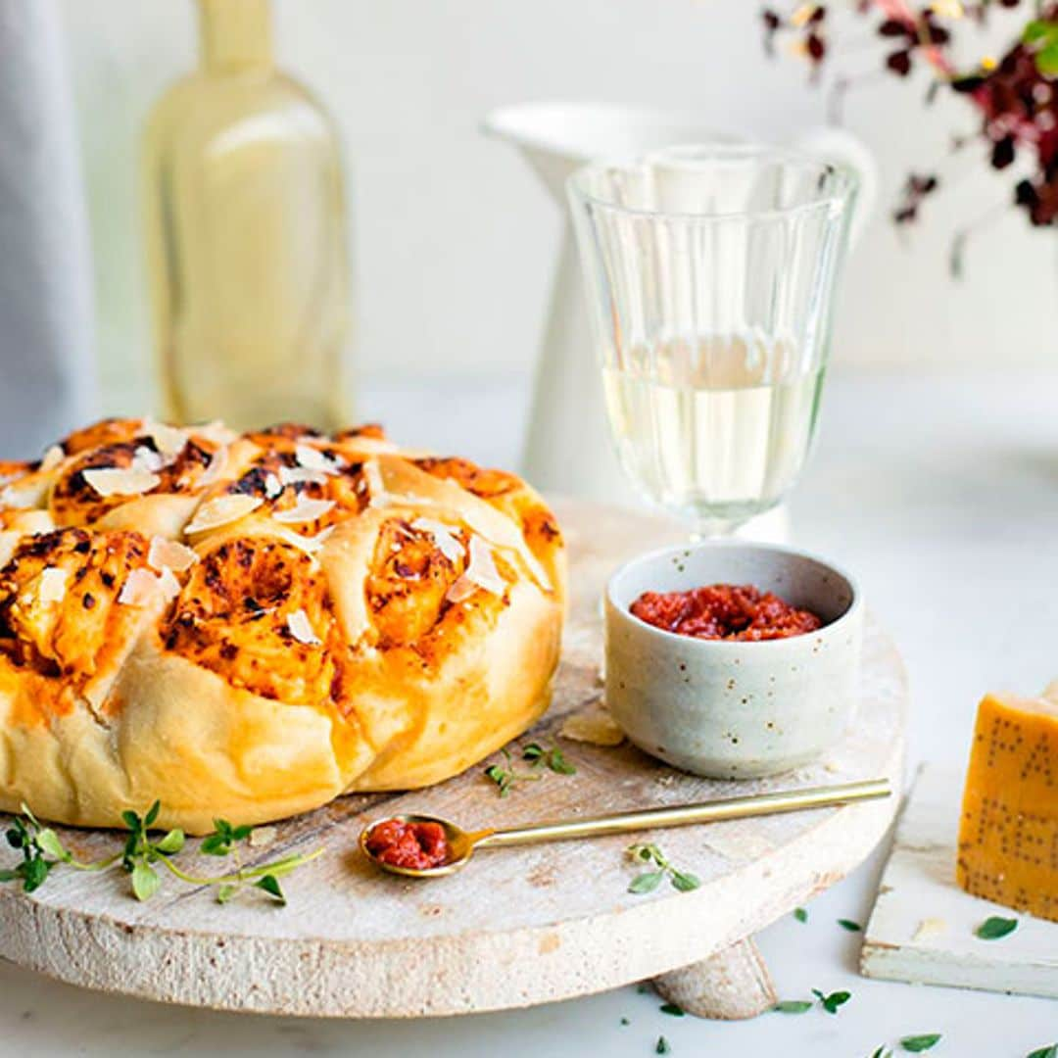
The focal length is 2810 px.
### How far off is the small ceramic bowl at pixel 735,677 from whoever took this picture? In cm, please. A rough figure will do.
Estimated at 76 cm.

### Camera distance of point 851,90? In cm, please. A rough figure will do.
Estimated at 119 cm.

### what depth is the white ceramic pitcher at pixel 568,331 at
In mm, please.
The depth is 1022 mm.

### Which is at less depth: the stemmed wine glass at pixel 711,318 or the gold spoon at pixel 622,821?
Looks like the gold spoon.

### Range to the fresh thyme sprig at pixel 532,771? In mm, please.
Roughly 778 mm from the viewpoint.

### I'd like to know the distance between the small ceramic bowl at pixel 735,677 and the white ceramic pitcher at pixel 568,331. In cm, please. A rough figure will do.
I get 29 cm.

